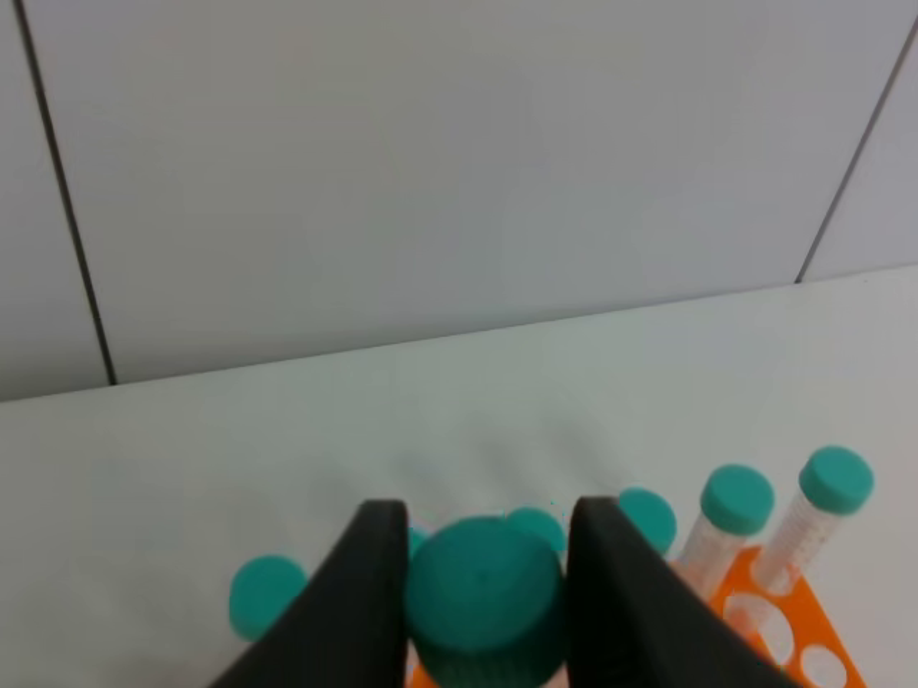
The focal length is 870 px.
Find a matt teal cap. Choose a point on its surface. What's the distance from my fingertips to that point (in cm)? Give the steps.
Where the fingertips would meet: pixel (493, 560), depth ≈ 12.4 cm
Matt teal cap: pixel (836, 479), depth ≈ 25.4 cm
Forward = object depth - fingertip depth = 25.4 - 12.4 = 13.0 cm
Right of the fingertips ≈ 10.3 cm
Down from the fingertips ≈ 0.8 cm
Straight-line distance = √(forward² + right² + down²) = √(13.0² + 10.3² + 0.8²) = 16.6 cm
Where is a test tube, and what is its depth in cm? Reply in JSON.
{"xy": [737, 498], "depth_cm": 24.6}
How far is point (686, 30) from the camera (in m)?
0.327
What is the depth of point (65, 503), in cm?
32.7
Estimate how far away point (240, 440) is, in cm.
36.0
